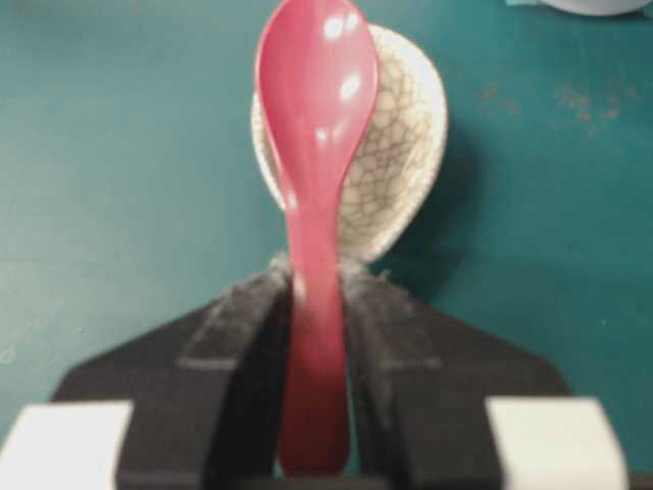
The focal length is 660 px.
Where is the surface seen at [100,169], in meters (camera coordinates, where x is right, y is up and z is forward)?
(-0.084, 0.032, 0.251)

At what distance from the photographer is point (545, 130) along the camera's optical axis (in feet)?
0.794

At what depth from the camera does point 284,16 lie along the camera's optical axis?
0.183m

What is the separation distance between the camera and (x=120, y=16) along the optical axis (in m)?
0.288

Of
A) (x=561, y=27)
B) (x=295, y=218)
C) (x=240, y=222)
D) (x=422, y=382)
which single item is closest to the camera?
(x=422, y=382)

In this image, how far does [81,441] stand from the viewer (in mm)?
80

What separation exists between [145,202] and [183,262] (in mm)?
30

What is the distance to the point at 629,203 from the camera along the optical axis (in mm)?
226

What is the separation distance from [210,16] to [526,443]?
0.815ft

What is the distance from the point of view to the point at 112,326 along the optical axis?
0.725 ft

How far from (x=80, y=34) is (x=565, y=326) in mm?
229

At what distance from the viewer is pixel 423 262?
0.222m

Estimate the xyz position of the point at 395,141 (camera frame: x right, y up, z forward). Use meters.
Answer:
(0.026, 0.039, 0.232)

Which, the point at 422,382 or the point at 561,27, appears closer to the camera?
the point at 422,382

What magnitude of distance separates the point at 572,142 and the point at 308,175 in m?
0.115

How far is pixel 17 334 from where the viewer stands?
222 mm

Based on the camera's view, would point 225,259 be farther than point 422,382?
Yes

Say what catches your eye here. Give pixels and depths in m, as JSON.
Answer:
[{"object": "spoon", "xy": [314, 124], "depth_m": 0.179}, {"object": "small speckled dish", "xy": [402, 153], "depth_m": 0.228}]
